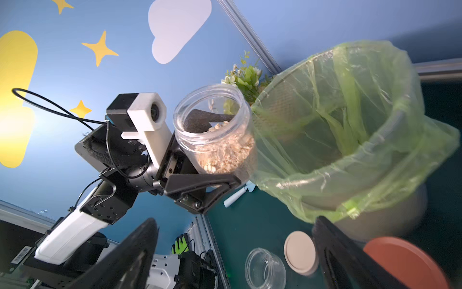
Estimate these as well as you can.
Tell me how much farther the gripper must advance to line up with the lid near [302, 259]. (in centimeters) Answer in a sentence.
In the gripper's forward direction, the gap from the tips to the lid near [302, 259] measures 15.1 centimeters.

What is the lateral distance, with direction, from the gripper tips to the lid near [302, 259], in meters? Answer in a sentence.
The lateral move that lines the hand up with the lid near [302, 259] is 0.160 meters to the right.

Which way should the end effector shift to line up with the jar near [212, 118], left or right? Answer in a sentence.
With respect to the fingers, the jar near [212, 118] is located on the left.

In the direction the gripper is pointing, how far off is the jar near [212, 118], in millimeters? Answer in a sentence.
The axial distance from the jaws to the jar near [212, 118] is 116 millimeters.

